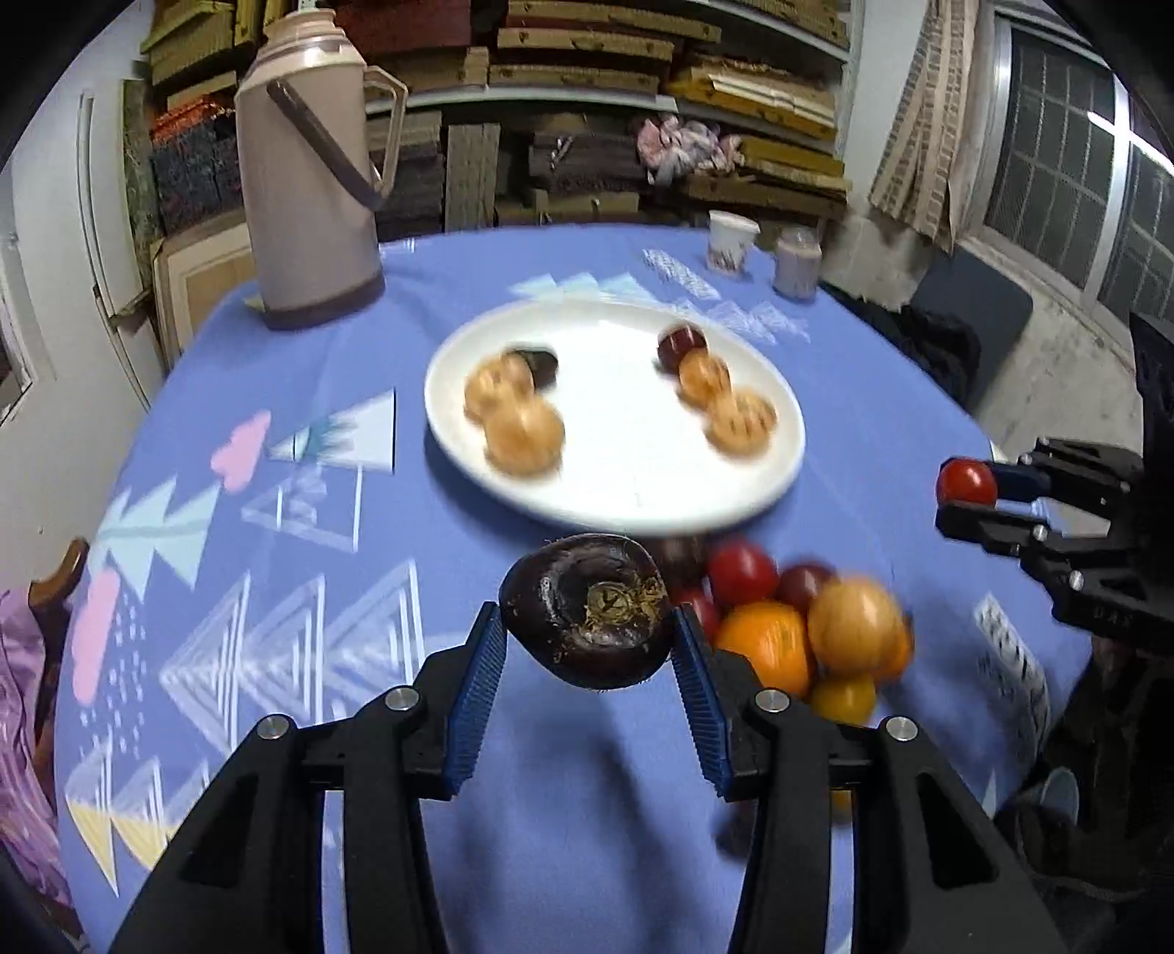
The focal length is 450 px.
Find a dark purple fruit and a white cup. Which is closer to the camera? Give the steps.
Dark purple fruit: pixel (588, 621), depth ≈ 10.9 cm
White cup: pixel (731, 243), depth ≈ 52.7 cm
Compare the depths: 10.9 < 52.7
Answer: dark purple fruit
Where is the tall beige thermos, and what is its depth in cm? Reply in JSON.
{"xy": [312, 169], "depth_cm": 28.6}
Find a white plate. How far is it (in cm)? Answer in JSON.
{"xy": [632, 485], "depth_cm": 26.4}
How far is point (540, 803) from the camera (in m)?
0.151
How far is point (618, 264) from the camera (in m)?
0.549
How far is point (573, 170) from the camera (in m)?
1.154
